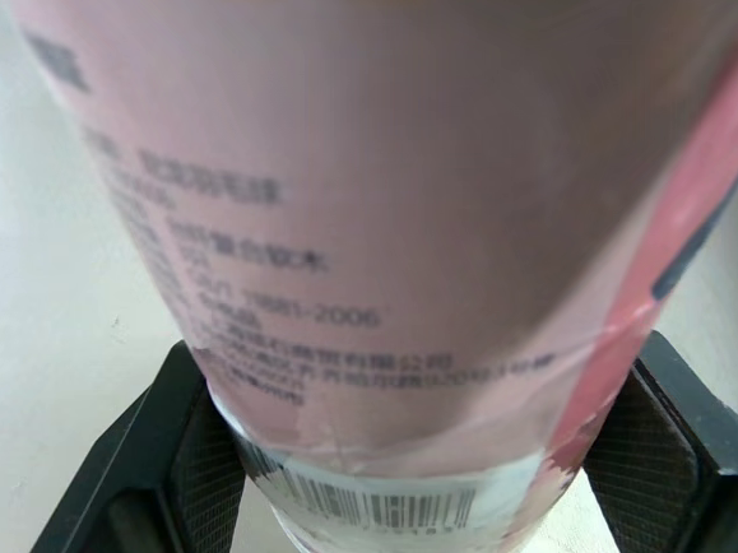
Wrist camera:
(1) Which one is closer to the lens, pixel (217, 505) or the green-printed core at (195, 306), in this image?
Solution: not in the image
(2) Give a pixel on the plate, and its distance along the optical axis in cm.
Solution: not in view
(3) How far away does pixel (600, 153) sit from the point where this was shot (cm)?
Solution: 3.9 centimeters
